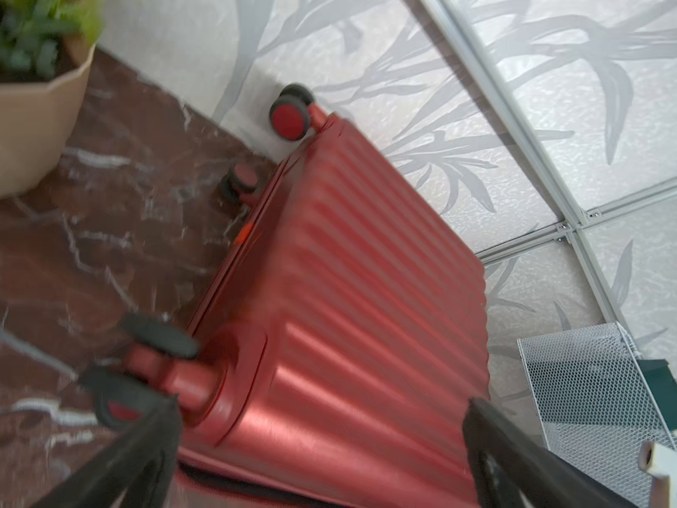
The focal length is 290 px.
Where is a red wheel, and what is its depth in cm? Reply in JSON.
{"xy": [290, 117], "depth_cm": 36.2}
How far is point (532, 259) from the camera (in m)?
0.796
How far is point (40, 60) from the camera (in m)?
0.263
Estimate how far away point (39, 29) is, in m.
0.242
